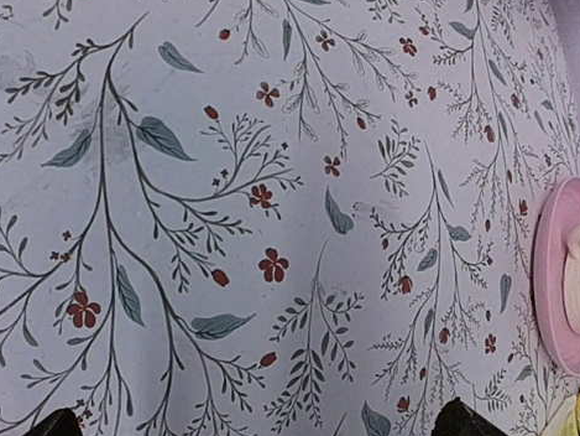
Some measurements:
If I'm looking through this camera, how far away is point (569, 36)?
Roughly 47.1 cm.

What distance is point (246, 165) from the camera at?
Roughly 21.4 cm.

Which of point (315, 69) and point (57, 323) is at the front, depth-wise?
Point (57, 323).

Which of point (547, 432) and point (319, 358) is at the front, depth-wise?
Point (319, 358).

Find the distance between point (547, 432) and point (569, 36).
Roughly 50.5 cm.

Checking: how far is point (282, 27) from my camera right now?
Roughly 23.7 cm.

What's the 3D distance point (282, 27) to point (57, 323)?
Roughly 20.4 cm.

In three-dimensional space, how far apart are point (319, 358) and point (246, 165)?
Roughly 11.0 cm.

